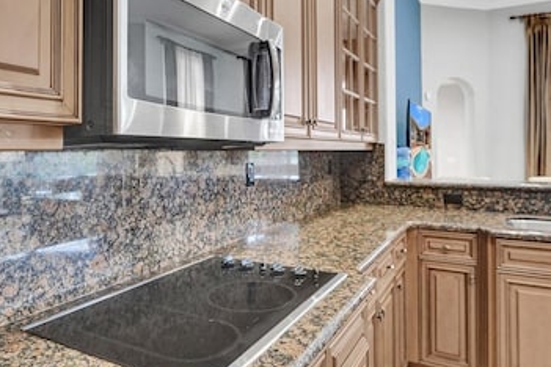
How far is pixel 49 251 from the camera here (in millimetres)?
1114

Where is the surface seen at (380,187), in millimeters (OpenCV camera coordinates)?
(729, 15, 3221)

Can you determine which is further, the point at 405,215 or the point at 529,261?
the point at 405,215

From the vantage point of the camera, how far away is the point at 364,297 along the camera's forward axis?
1.51 meters

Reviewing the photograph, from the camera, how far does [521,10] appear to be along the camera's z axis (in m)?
6.50

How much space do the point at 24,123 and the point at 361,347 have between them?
1.22m

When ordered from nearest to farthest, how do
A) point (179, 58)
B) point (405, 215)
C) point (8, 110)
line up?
point (8, 110) < point (179, 58) < point (405, 215)

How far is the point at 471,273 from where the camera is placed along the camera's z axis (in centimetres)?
247

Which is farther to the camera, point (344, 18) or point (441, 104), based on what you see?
point (441, 104)

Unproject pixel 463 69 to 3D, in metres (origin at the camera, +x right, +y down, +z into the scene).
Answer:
(2.72, -1.68, 6.57)

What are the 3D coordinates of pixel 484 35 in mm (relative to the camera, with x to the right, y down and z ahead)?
(3083, -2230, 6704)

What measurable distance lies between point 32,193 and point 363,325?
1107 mm

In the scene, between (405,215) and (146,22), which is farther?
(405,215)

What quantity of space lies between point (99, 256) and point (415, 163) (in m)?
3.56

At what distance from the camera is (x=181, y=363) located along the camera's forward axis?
2.94 ft

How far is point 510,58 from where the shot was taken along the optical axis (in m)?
6.64

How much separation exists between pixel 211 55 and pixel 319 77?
38.4 inches

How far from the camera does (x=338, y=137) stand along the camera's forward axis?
2.33 m

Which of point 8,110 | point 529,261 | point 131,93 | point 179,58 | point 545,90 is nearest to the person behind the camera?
point 8,110

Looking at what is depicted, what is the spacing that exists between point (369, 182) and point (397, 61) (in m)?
1.59

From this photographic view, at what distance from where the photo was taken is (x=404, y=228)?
7.80ft

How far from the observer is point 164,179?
1.53 m

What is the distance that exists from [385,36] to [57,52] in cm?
289
